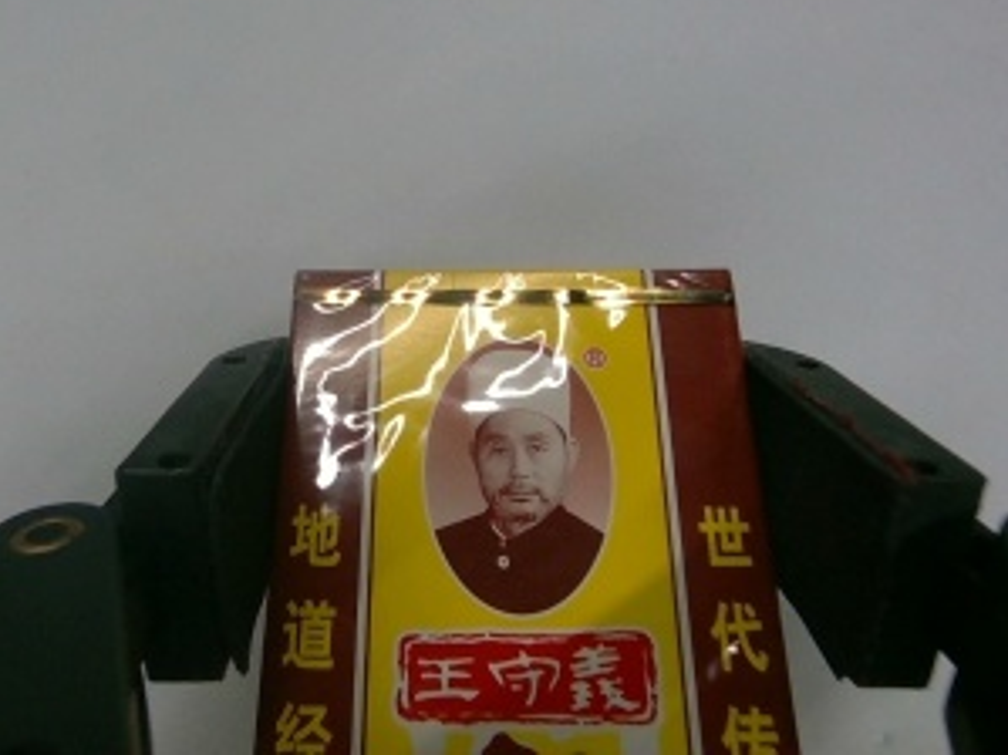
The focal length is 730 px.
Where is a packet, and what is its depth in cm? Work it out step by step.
Location: (524, 584)
Edges: (281, 512), (760, 512)
Span in pixels = 760 - 281 = 479 px
Actual span ≈ 5.0 cm
Depth = focal length * actual span / span in pixels = 730 * 5.0 / 479 = 7.6 cm
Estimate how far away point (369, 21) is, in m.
0.147
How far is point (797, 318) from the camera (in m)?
0.121
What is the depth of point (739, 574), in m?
0.074
